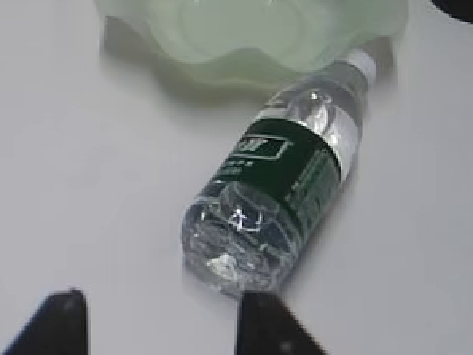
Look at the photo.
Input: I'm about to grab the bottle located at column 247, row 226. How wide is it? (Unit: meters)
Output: Around 0.057 meters, I'd say.
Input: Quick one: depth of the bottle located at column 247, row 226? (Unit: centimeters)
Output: 37.9 centimeters from the camera.
